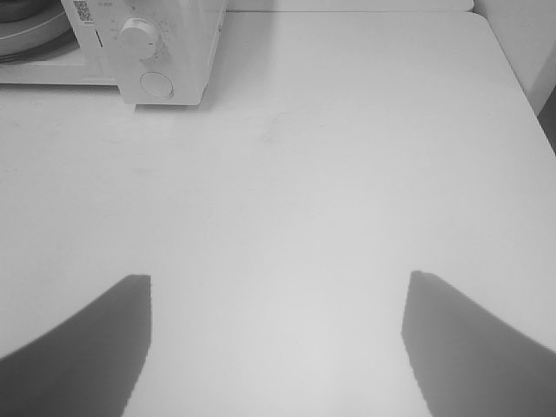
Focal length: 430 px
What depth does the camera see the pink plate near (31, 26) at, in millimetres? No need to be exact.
508

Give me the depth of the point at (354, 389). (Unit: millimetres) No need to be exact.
323

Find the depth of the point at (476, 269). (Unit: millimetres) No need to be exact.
386

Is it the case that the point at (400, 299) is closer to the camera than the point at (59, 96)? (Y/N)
Y

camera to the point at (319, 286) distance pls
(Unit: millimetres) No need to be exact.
377

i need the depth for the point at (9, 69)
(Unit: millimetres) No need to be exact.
521

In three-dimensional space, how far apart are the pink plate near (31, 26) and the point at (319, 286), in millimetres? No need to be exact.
442

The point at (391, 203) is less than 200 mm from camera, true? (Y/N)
N

